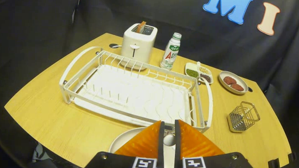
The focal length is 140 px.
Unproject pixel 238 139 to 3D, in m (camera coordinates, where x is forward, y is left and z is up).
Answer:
(0.375, -0.296, -0.237)

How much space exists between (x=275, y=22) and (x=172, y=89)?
1018mm

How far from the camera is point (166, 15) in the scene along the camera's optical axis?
76.2cm

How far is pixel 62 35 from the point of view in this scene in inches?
27.54

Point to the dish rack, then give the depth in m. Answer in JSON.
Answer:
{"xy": [134, 92], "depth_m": 0.462}

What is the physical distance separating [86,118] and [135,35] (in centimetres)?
36.2

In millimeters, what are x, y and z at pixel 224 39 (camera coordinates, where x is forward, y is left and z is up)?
(794, -516, 350)

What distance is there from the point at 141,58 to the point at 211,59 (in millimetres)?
609

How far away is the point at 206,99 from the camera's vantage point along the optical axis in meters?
0.524

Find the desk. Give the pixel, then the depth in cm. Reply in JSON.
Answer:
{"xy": [68, 122], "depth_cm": 32.3}

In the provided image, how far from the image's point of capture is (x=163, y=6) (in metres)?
0.726

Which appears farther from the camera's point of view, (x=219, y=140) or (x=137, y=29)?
(x=137, y=29)

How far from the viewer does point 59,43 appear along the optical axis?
707mm

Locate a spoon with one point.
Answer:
(168,140)

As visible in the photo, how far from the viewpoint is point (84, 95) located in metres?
0.398

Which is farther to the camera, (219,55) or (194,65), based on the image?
(219,55)

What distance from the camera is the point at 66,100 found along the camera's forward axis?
1.158 feet

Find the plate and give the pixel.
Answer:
[123,140]

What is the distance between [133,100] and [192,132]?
1.086ft

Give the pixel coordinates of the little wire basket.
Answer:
(243, 117)

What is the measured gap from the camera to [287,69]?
66.5 cm

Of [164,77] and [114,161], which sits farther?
[164,77]
